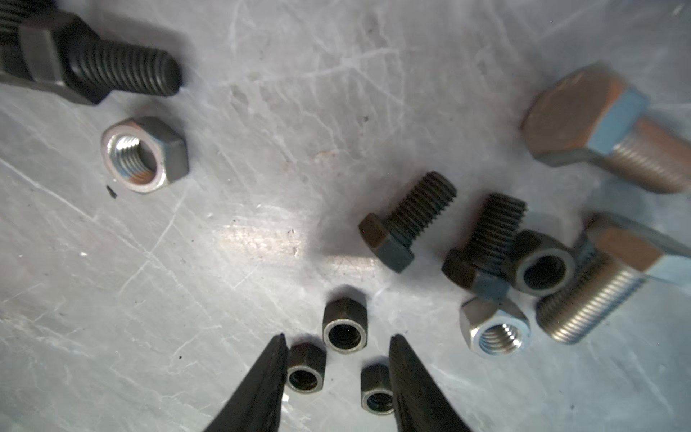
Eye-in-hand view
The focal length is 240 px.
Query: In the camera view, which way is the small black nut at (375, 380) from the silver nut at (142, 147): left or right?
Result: right
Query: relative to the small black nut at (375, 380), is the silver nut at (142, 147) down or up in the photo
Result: up
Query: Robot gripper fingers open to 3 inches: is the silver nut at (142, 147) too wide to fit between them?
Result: no
